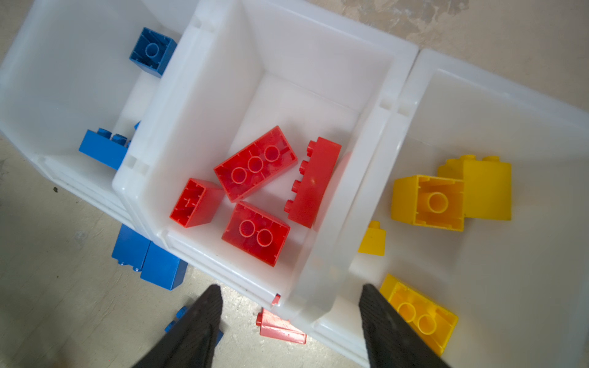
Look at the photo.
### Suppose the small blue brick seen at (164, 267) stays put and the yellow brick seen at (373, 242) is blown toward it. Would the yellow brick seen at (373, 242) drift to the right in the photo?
No

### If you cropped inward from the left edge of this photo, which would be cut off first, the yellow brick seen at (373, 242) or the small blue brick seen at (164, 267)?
The small blue brick

